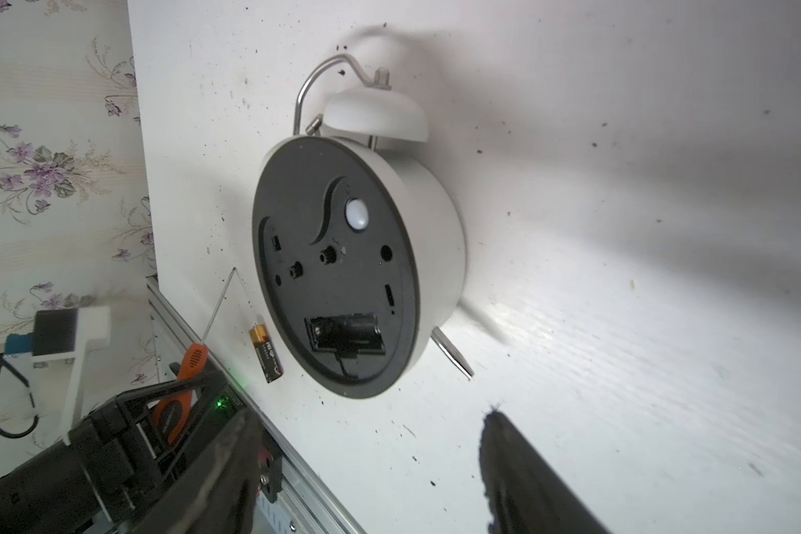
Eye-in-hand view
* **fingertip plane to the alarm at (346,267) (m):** 0.07
